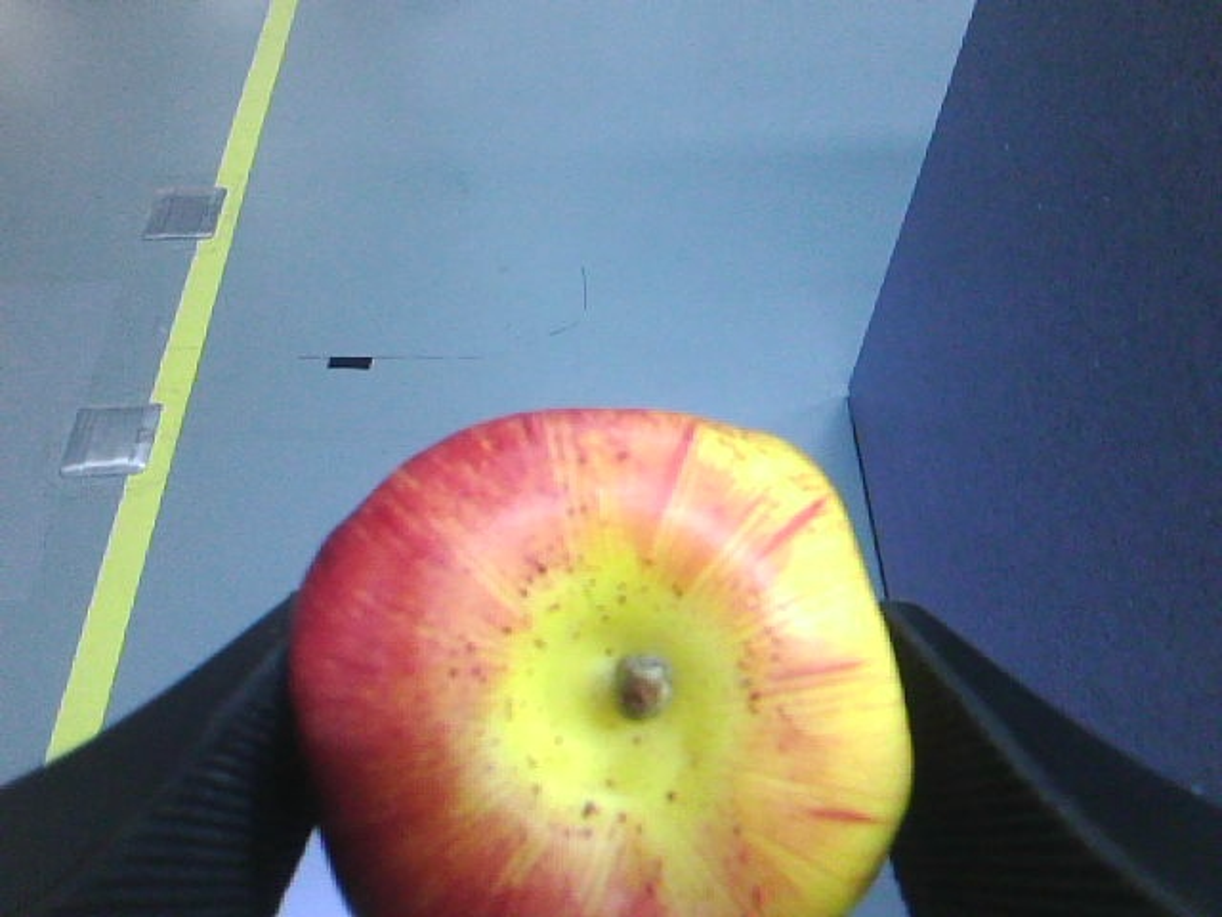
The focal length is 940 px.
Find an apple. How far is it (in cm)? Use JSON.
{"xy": [596, 682], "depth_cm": 10.2}
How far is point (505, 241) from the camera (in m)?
1.508
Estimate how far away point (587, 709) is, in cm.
10.1
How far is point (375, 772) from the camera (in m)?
0.097
